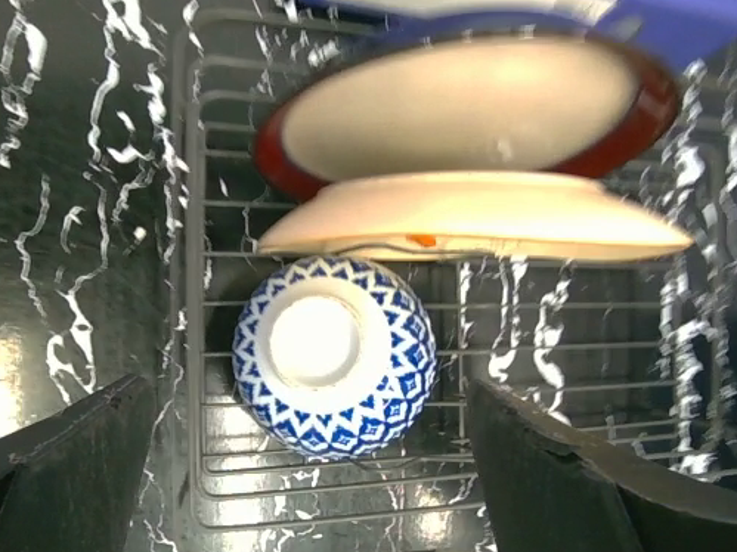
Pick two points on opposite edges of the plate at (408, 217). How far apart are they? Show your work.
Actual size ≈ 15.0 cm
Edge pixels: (287, 214), (661, 217)
Apparent size = √((661 - 287)² + (217 - 214)²) = 374 px
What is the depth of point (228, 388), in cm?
36.3
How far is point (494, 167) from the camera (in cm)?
34.6
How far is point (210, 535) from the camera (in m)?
0.360
